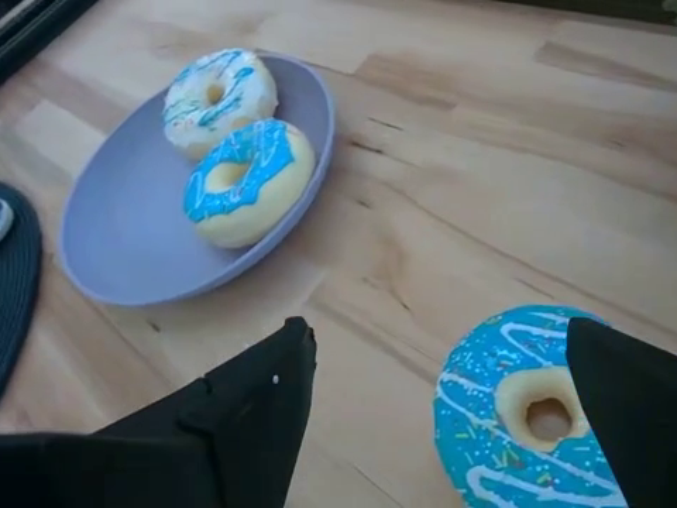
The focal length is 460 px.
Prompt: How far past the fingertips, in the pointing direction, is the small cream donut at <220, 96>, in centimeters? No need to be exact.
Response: approximately 22 centimeters

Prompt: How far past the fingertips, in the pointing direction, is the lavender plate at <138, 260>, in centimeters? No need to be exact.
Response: approximately 17 centimeters

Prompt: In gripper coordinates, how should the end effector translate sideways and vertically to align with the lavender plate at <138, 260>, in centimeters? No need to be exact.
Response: left 17 centimeters, then down 5 centimeters

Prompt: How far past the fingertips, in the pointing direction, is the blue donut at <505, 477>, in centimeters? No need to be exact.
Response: approximately 2 centimeters

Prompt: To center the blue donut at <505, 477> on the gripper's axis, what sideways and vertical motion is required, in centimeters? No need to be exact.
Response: right 2 centimeters, then down 6 centimeters

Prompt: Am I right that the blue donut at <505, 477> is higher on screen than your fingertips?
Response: no

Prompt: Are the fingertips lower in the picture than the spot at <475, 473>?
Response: no

